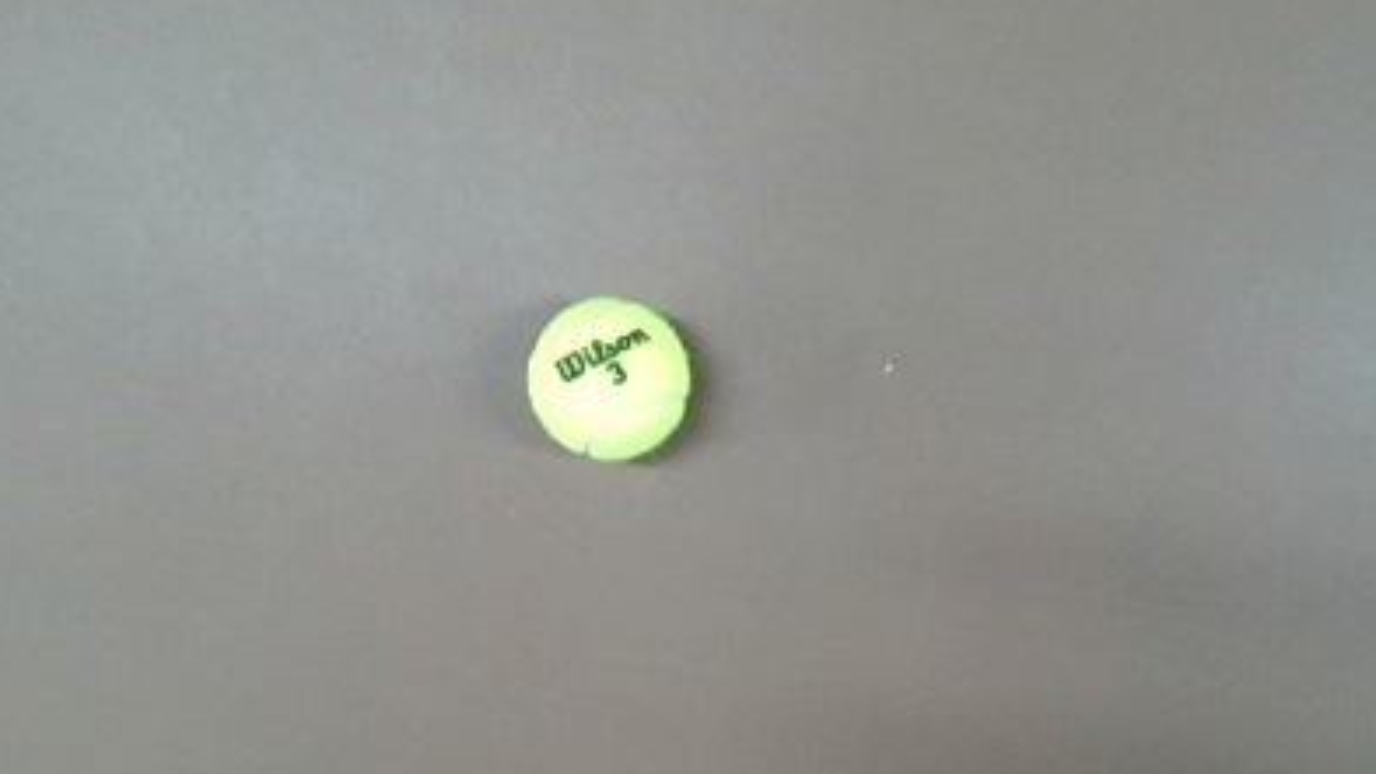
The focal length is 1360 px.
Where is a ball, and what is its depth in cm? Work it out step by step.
Location: (607, 379)
Opposite edges: (539, 344), (683, 416)
Apparent size = √((683 - 539)² + (416 - 344)²) = 161 px
True size ≈ 6.7 cm
Distance from the camera = focal length · true size / apparent size = 1360 · 6.7 / 161 = 56.6 cm
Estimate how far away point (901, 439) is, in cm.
61.7
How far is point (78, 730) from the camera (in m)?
0.652
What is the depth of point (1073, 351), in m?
0.608
